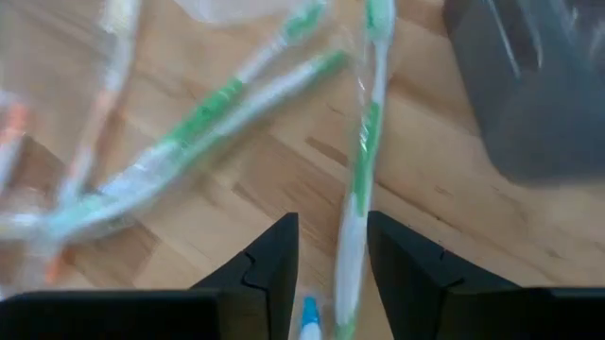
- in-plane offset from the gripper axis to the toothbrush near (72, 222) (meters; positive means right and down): -0.135, 0.027
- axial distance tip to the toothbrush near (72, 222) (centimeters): 4.3
